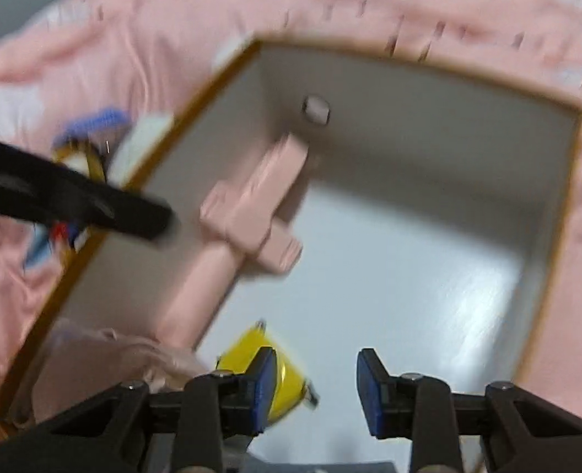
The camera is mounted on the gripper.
Please tell me the depth of point (173, 28) as seen from the camera. 39.6 centimetres
camera to point (266, 14) distance pls 40.3 centimetres
Out of point (310, 351) and point (17, 112), which is closer in? point (310, 351)
